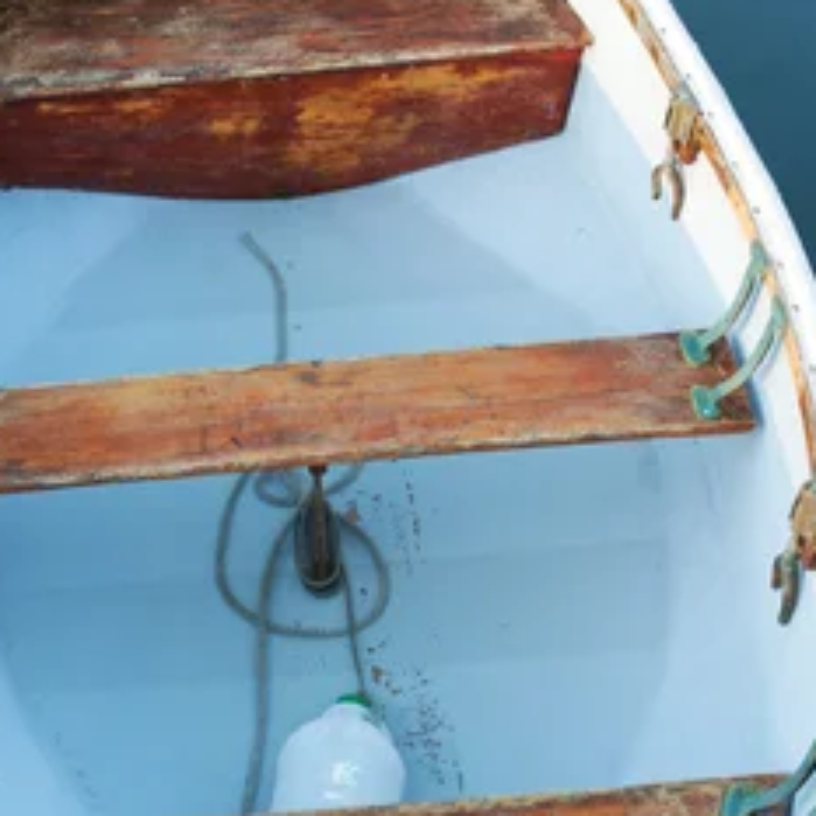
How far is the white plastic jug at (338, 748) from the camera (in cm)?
320.1
